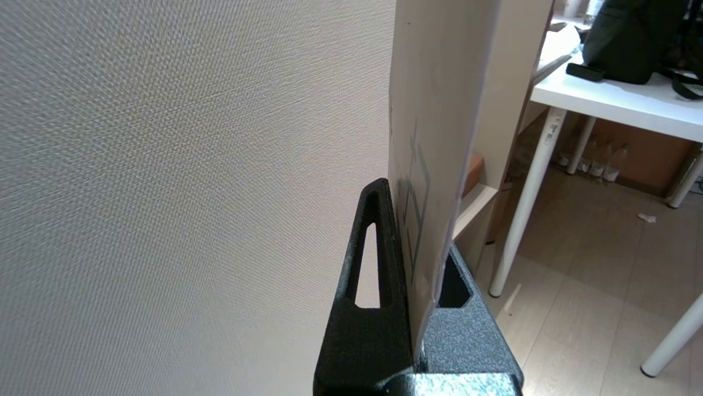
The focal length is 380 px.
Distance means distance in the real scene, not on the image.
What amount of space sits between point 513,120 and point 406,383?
37.13 inches

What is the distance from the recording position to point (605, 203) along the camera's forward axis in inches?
64.60

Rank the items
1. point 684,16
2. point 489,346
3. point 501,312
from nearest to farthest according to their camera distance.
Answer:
point 489,346, point 684,16, point 501,312

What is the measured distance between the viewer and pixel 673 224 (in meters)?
1.553

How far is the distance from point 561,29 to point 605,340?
926mm

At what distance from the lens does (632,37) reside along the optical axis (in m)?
0.826

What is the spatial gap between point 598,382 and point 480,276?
0.437m

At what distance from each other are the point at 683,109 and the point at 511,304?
717 mm

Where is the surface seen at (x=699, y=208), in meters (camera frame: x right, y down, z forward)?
(1.532, 0.044, 1.645)

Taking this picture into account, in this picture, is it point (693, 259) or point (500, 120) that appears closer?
point (500, 120)

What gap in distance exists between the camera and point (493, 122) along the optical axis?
93.7cm

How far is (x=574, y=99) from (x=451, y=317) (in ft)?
2.928

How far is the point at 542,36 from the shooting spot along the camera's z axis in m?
0.774

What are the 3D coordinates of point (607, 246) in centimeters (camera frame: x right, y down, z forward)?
(98.0, 18.7, 143.4)

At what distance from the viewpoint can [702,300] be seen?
0.858 metres

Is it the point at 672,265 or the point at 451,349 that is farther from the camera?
the point at 672,265

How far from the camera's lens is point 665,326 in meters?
1.166

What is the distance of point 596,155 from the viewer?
1.726 metres

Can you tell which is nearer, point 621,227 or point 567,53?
point 567,53

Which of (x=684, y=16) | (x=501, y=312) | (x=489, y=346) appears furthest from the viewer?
(x=501, y=312)

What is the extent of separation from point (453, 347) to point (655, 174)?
2026 mm

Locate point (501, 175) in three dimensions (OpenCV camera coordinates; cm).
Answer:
(39.4, -6.0, 99.5)

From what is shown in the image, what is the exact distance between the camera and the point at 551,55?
0.949 metres
